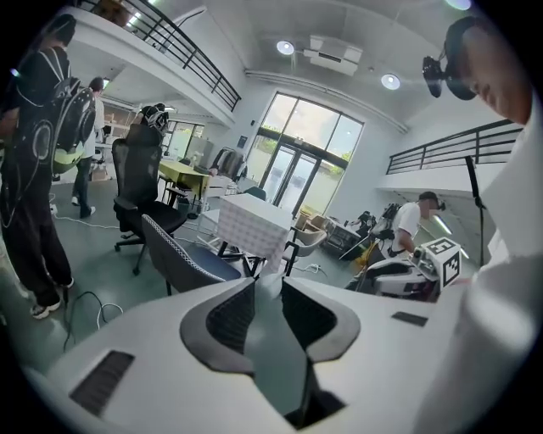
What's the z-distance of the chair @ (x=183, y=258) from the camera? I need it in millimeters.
310 millimeters, roughly.
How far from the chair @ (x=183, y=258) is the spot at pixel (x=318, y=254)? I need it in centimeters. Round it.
About 286 centimeters, straight-line.
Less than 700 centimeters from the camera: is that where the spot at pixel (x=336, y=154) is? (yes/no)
yes
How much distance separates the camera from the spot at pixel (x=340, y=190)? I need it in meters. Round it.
Its depth is about 3.85 meters.
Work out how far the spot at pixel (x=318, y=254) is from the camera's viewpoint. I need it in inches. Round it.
That's 108 inches.
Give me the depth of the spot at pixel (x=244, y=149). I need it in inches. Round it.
That's 167 inches.
